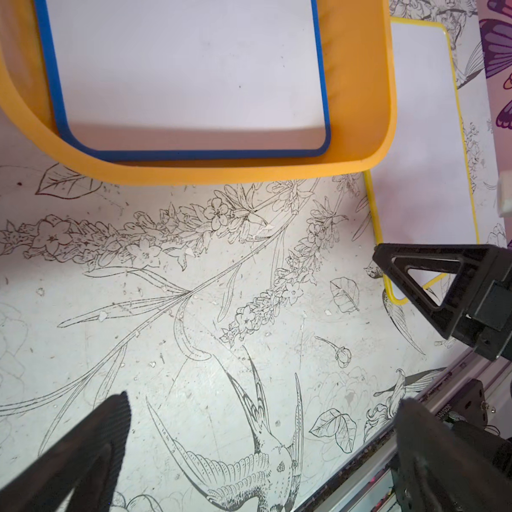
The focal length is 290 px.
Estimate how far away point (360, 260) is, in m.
0.308
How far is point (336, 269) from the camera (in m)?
0.292
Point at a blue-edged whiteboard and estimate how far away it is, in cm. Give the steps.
Position in the image: (185, 79)
Endpoints: (48, 80), (324, 80)
Apparent size = 324 - 48 = 276 px
Actual size ≈ 21.5 cm
Depth = focal length * actual size / apparent size = 290 * 21.5 / 276 = 22.6 cm
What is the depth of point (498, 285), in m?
0.197
